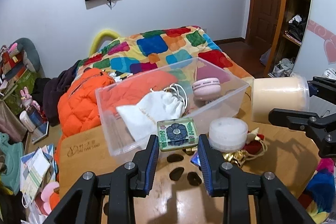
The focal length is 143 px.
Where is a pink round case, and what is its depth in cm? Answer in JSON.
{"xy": [206, 88], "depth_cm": 27.7}
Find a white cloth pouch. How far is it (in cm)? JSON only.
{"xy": [153, 108], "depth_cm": 22.8}
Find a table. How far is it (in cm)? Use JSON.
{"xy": [179, 208], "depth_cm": 15.9}
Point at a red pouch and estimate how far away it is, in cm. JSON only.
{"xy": [253, 146], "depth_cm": 20.8}
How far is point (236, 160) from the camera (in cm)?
19.1
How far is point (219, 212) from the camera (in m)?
0.148
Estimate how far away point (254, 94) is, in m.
0.135
